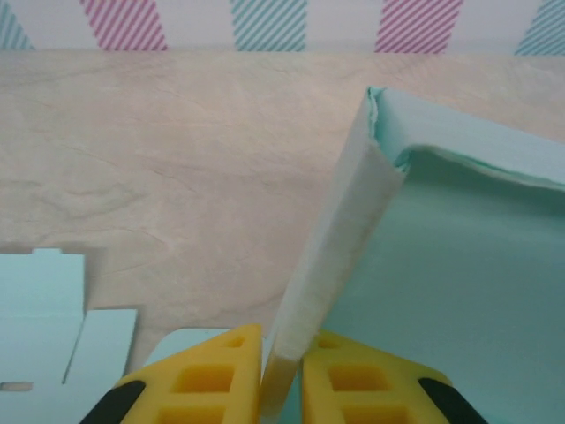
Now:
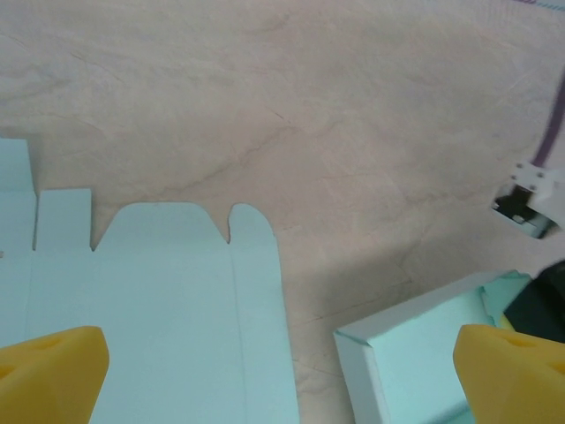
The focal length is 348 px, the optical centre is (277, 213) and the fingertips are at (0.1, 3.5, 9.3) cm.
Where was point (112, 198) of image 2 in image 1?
[160, 321]
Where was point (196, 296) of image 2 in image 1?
out of view
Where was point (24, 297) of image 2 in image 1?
out of view
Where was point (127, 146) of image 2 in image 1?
[187, 259]
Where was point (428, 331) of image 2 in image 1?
out of view
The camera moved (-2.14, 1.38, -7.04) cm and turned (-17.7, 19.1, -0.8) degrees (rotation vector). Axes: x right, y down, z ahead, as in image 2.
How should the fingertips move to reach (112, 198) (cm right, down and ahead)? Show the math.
Same point in image 1: (160, 321)
Lens distortion: small
Without the rotation = (160, 321) rotated by (17.7, -19.1, 0.8) degrees = (17, 216)
Disparity in x = 17 − 112 = -95 px
Pixels from centre = 17 − 277 = -260 px
Depth = (focal length × move right − pixels from centre × move ahead) ÷ disparity = (348 × (-2.14) − (-260) × (-7.04)) ÷ (-95) = (-744.72 − 1830.4) ÷ (-95) = -2575.12 ÷ (-95) = 27.1 cm
Right of the camera = (x − centre x) × depth ÷ focal length = (112 − 277) × 27.1 ÷ 348 = -12.8 cm
Down from the camera = (y − centre y) × depth ÷ focal length = (198 − 213) × 27.1 ÷ 348 = -1.2 cm
From the fingertips = (right, down, depth) − fingertips = (-12.8, -1.2, 27.1) − (0.1, 3.5, 9.3) = (-12.9, -4.7, 17.8) cm
Between the fingers? no
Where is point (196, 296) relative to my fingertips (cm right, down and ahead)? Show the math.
Same point in image 1: out of view, so can't triangulate
Depth ≈ 26.5 cm
Right of the camera = (x − centre x) × depth ÷ focal length = (196 − 277) × 26.5 ÷ 348 = -6.2 cm
Down from the camera = (y − centre y) × depth ÷ focal length = (296 − 213) × 26.5 ÷ 348 = 6.3 cm
From the fingertips = (right, down, depth) − fingertips = (-6.2, 6.3, 26.5) − (0.1, 3.5, 9.3) = (-6.3, 2.8, 17.2) cm
Between the fingers? no
